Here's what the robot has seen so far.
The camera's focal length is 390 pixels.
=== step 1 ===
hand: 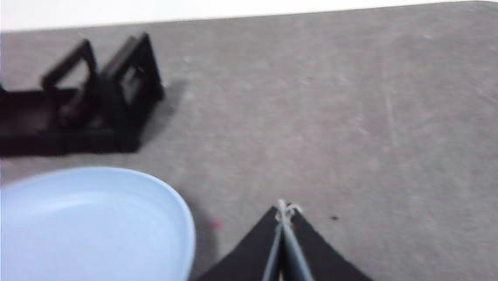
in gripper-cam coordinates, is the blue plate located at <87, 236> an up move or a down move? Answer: down
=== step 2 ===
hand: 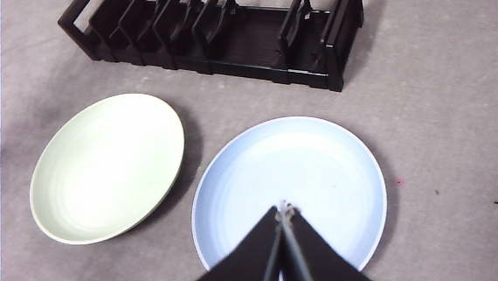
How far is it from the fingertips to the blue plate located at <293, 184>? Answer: 29.9 centimetres
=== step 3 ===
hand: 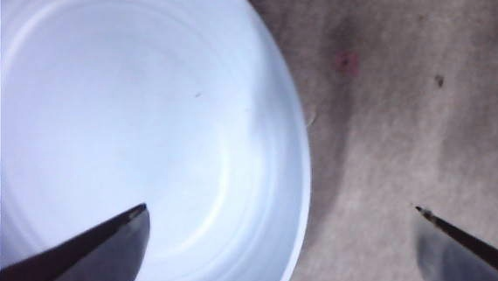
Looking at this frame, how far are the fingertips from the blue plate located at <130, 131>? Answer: 10.2 centimetres
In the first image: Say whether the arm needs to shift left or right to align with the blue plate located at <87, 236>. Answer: left
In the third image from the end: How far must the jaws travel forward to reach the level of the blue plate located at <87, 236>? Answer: 13.1 centimetres
